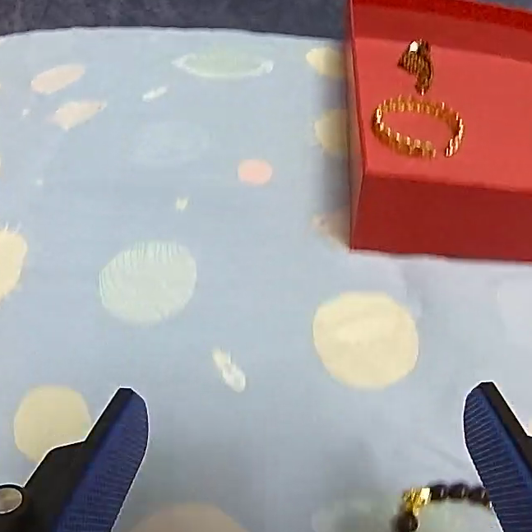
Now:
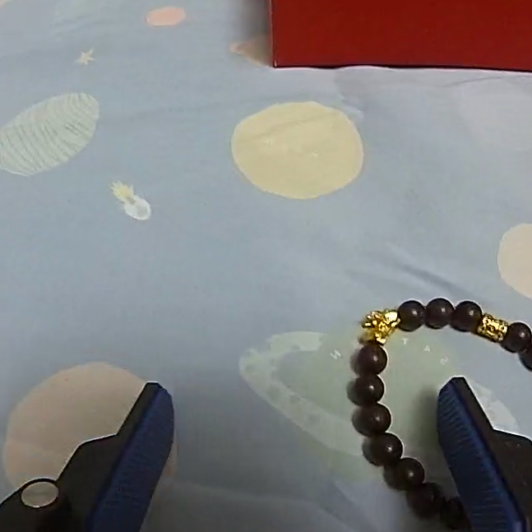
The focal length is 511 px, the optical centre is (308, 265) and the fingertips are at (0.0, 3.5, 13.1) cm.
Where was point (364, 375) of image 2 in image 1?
out of view
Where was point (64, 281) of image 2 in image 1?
[172, 432]
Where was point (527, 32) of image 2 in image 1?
out of view
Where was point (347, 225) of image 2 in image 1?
[399, 413]
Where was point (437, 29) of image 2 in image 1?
[492, 236]
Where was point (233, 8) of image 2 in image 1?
[316, 172]
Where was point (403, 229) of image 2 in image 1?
[441, 419]
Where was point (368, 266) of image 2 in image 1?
[412, 450]
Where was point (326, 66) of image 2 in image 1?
[394, 252]
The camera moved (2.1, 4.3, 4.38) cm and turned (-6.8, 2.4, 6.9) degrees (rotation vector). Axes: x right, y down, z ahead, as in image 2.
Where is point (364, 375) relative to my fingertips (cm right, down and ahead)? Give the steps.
Same point in image 1: out of view, so can't triangulate
Estimated depth ≈ 12.7 cm
Right of the camera = (x − centre x) × depth / focal length = (364 − 308) × 12.7 / 511 = 1.4 cm
Down from the camera = (y − centre y) × depth / focal length = (375 − 265) × 12.7 / 511 = 2.7 cm
From the fingertips = (right, down, depth) − fingertips = (1.4, 2.7, 12.7) − (0.0, 3.5, 13.1) = (1.4, -0.8, -0.4) cm
Between the fingers? yes
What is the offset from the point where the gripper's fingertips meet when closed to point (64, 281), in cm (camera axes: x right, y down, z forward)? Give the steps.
Same point in image 1: (172, 432)
Lens distortion: too large to triangulate
Estimated depth ≈ 14.2 cm
Right of the camera ≈ -7.4 cm
Down from the camera ≈ 0.5 cm
From the fingertips = (right, down, depth) − fingertips = (-7.4, 0.5, 14.2) − (0.0, 3.5, 13.1) = (-7.4, -3.0, 1.1) cm
Between the fingers? no
